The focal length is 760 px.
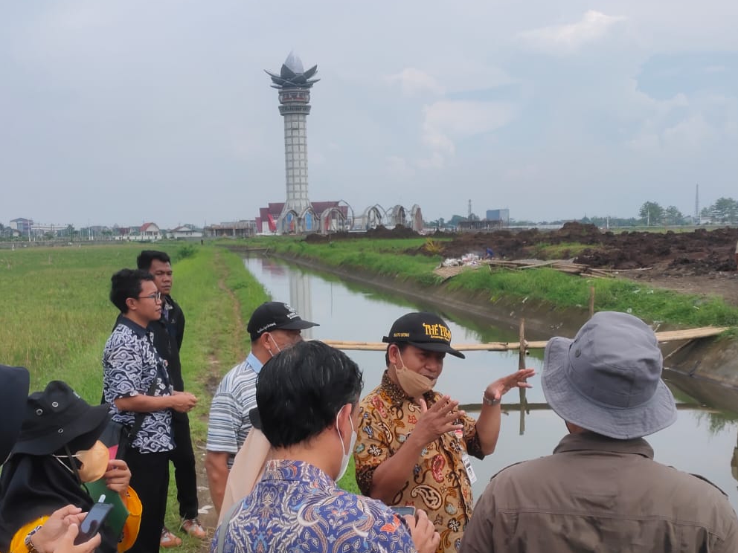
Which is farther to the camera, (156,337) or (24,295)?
(24,295)

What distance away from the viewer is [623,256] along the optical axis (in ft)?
72.5

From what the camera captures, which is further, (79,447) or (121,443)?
(121,443)

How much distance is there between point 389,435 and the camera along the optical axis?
8.80ft

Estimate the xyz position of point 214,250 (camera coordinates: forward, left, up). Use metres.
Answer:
(56.25, 11.47, 1.86)

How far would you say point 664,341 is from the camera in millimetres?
11734

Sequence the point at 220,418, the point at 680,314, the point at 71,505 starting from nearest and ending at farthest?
the point at 71,505 → the point at 220,418 → the point at 680,314

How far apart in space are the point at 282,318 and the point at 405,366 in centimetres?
73

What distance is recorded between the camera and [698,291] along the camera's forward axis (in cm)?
1531

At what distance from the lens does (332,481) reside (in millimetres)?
1579

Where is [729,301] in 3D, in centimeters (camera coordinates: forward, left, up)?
(1402, -646, -47)

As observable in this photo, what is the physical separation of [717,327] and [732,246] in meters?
12.6

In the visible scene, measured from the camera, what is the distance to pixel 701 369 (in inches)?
459

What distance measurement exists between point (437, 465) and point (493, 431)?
0.47 meters

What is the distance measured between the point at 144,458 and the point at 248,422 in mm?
899

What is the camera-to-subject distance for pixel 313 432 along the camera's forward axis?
1.59m

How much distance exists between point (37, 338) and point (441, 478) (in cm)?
1125

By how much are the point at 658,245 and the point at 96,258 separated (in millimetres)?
35259

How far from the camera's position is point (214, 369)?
34.2ft

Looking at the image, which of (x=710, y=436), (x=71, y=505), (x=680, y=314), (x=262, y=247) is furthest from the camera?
(x=262, y=247)

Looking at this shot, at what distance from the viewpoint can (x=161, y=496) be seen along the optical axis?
385 centimetres

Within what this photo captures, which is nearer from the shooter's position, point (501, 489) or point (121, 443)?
point (501, 489)

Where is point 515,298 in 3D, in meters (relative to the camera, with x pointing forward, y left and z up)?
(18.03, -3.41, -0.54)
